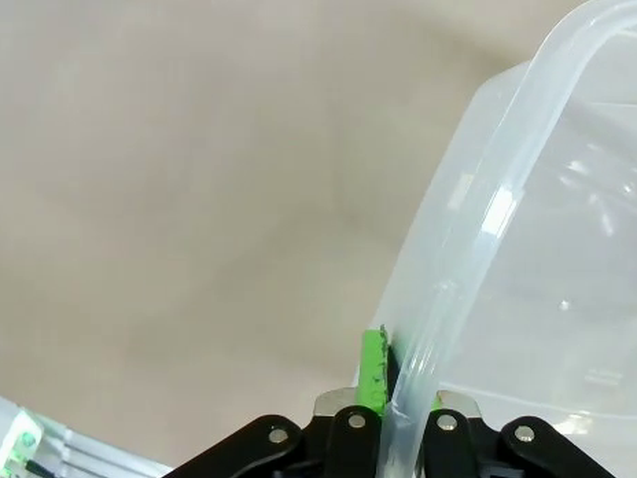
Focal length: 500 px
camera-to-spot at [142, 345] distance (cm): 29.9
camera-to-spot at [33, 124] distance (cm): 25.2
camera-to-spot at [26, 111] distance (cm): 24.9
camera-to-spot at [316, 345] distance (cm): 30.8
